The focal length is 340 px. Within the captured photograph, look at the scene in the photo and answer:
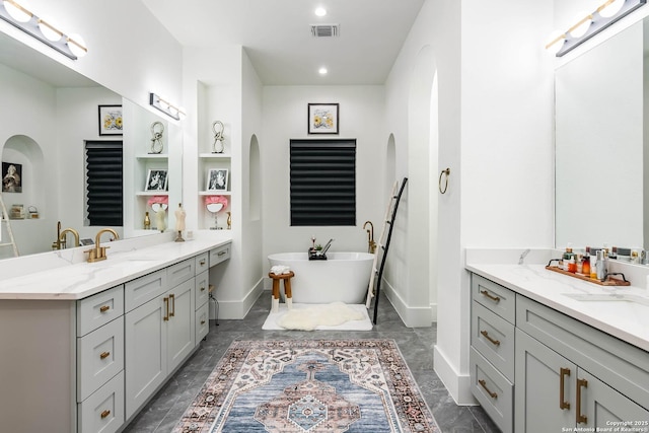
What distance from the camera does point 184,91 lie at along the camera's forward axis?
144 inches

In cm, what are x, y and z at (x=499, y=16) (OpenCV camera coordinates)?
(107, -122, 205)

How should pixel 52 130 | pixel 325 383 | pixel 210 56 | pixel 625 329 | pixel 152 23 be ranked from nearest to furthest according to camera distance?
1. pixel 625 329
2. pixel 52 130
3. pixel 325 383
4. pixel 152 23
5. pixel 210 56

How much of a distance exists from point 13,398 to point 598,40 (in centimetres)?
325

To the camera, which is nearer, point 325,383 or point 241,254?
point 325,383

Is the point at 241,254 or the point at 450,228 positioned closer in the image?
the point at 450,228

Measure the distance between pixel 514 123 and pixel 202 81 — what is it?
3137 millimetres

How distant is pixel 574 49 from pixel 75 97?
301 centimetres

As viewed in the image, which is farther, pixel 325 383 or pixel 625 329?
pixel 325 383

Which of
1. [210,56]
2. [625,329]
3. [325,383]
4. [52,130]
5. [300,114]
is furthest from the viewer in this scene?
[300,114]

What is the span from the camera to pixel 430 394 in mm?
2180

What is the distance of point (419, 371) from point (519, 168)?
5.21ft

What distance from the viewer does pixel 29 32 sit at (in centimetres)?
179

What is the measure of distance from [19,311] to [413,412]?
2045 mm

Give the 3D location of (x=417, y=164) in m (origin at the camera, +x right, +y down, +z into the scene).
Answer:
(0.93, -0.52, 3.38)

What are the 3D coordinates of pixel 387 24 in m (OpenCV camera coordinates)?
(0.61, -1.85, 3.23)

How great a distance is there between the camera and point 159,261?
222 centimetres

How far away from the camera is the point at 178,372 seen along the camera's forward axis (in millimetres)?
2477

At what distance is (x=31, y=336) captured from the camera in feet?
4.61

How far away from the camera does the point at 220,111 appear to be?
3.75 metres

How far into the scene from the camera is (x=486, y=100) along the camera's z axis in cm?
206

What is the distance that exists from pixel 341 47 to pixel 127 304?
3.27 m

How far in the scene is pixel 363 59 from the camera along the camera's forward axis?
4.03 meters
